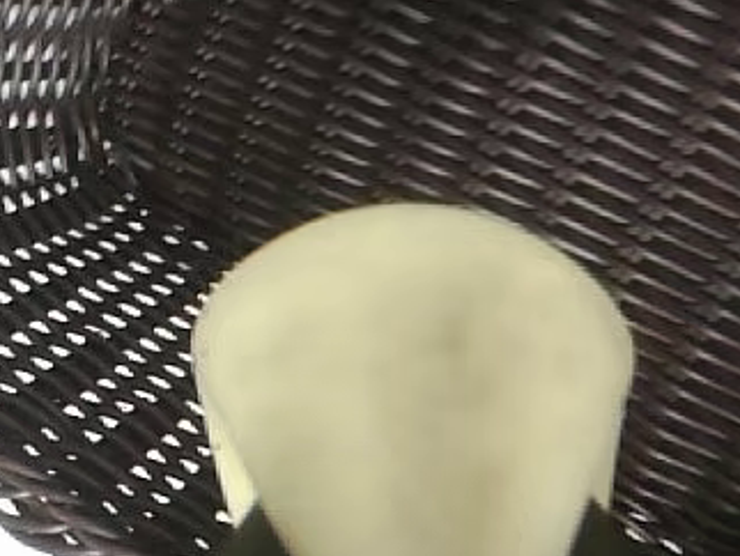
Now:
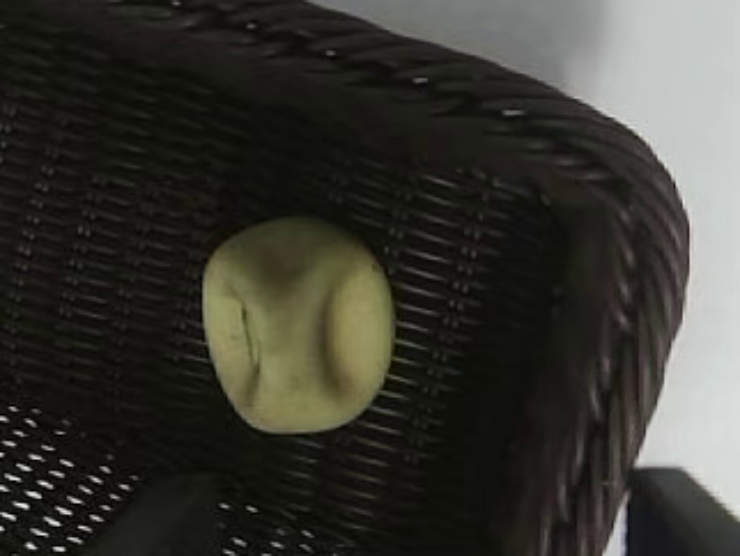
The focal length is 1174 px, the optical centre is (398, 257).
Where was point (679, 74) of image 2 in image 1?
out of view
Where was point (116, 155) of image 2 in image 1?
out of view
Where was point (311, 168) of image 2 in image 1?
[683, 30]
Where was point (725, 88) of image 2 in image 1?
out of view
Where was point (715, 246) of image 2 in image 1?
out of view
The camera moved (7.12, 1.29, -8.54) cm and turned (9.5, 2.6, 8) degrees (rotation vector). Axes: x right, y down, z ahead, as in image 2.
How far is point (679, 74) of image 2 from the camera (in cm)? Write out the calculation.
Match in image 1: out of view, so can't triangulate
Depth ≈ 32.5 cm
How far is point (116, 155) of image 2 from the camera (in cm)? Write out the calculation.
Match in image 1: out of view, so can't triangulate
Depth ≈ 36.4 cm
